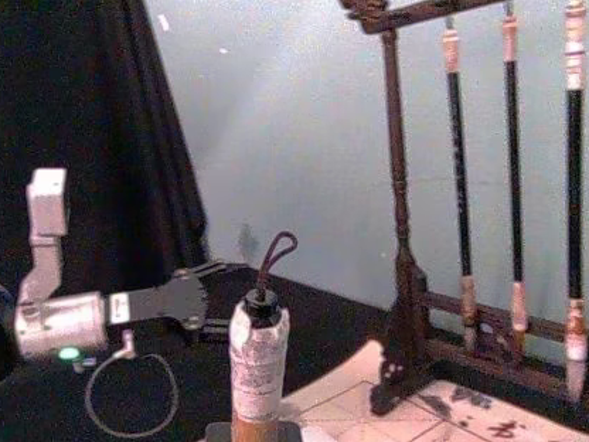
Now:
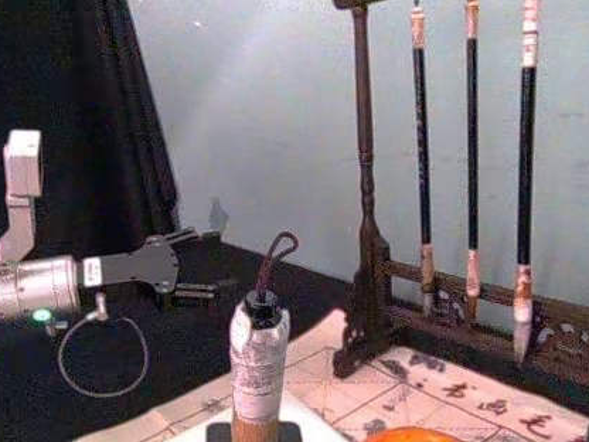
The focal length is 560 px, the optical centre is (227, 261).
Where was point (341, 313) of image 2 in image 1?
[377, 346]
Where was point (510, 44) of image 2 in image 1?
[553, 66]
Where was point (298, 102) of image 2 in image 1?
[326, 128]
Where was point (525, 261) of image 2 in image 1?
[577, 294]
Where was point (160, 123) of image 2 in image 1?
[188, 151]
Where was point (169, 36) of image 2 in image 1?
[195, 64]
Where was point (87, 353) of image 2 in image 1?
[115, 392]
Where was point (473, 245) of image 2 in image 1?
[518, 277]
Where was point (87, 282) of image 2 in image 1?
[114, 319]
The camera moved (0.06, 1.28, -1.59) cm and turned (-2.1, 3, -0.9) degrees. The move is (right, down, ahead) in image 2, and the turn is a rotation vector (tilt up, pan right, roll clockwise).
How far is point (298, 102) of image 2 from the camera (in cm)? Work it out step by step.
Match in image 1: (326, 128)
Lens distortion: small
Without the rotation = (326, 128) rotated by (2.1, -3, 0.9) degrees = (299, 109)
Shift in y = 109 - 102 = 7 px, too small to triangulate
Depth by eye: about 74.8 cm
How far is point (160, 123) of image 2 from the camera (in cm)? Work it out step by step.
Match in image 1: (188, 151)
Lens distortion: small
Without the rotation = (188, 151) rotated by (2.1, -3, 0.9) degrees = (160, 128)
Shift in y = 128 - 123 = 5 px, too small to triangulate
Depth by eye: about 109.1 cm
